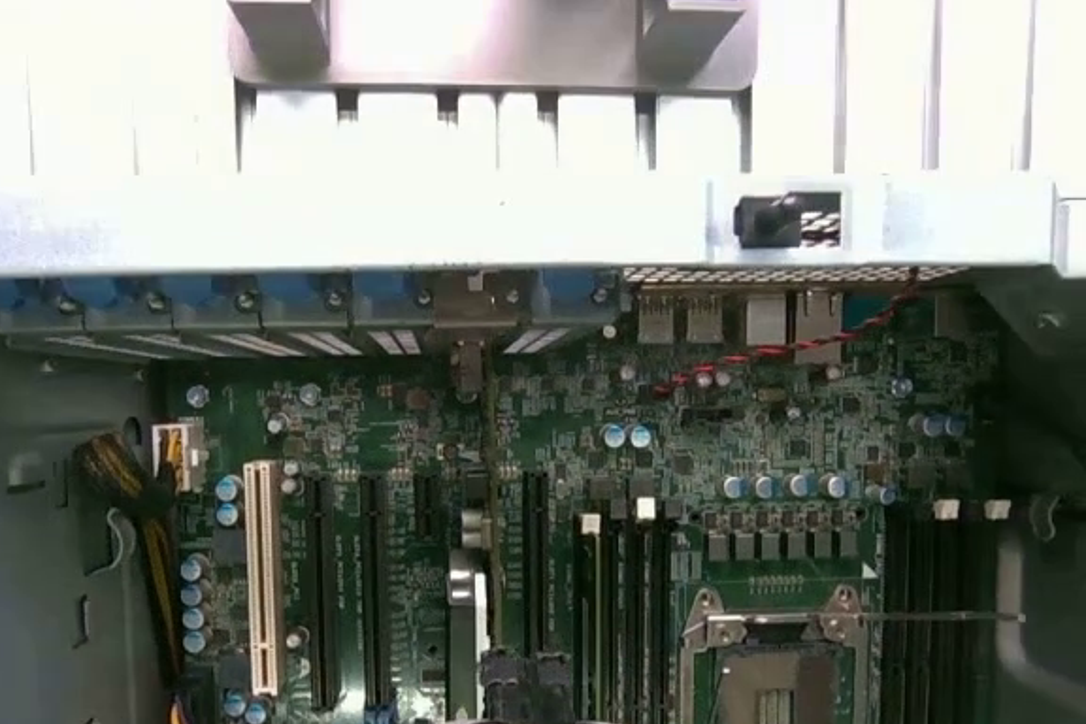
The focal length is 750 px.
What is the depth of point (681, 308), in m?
0.271
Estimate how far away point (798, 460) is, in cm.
28.9
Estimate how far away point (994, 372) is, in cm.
29.2
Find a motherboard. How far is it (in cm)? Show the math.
Location: (657, 532)
Endpoints: (180, 531), (889, 539)
Size in the image = sqrt((889 - 180)^2 + (539 - 531)^2) = 709 px
Physical size ≈ 27.6 cm
Distance = focal length * physical size / size in the image = 750 * 27.6 / 709 = 29.2 cm
